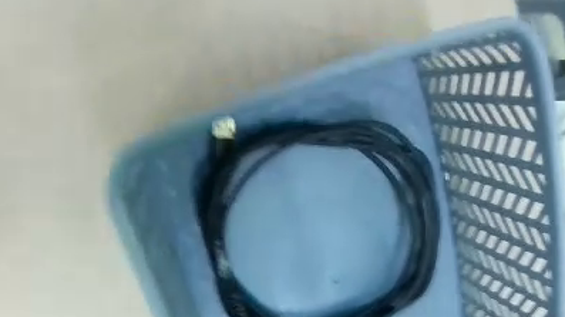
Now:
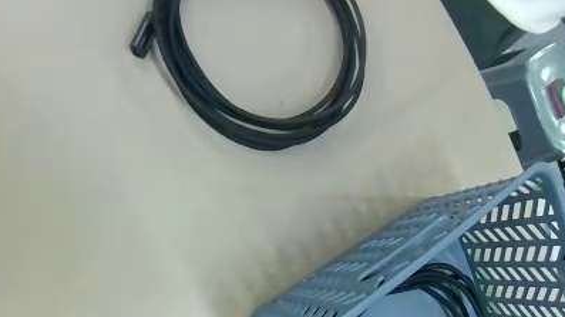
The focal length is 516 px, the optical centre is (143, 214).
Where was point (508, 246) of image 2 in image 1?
[476, 129]
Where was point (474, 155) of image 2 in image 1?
[467, 19]
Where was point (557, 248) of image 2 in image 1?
[532, 143]
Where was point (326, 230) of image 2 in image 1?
[251, 58]
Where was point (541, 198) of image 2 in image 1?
[519, 72]
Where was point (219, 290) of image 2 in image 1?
[110, 102]
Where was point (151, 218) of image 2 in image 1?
[45, 14]
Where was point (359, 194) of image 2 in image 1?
[301, 24]
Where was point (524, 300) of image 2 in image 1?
[488, 203]
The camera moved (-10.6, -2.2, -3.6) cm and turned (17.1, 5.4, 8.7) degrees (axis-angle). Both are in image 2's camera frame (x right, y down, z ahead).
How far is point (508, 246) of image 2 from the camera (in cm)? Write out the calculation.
Match in image 1: (476, 129)
Lens distortion: too large to triangulate
Estimated depth ≈ 31.9 cm
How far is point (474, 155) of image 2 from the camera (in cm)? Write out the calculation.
Match in image 1: (467, 19)
Lens distortion: too large to triangulate
Estimated depth ≈ 38.5 cm
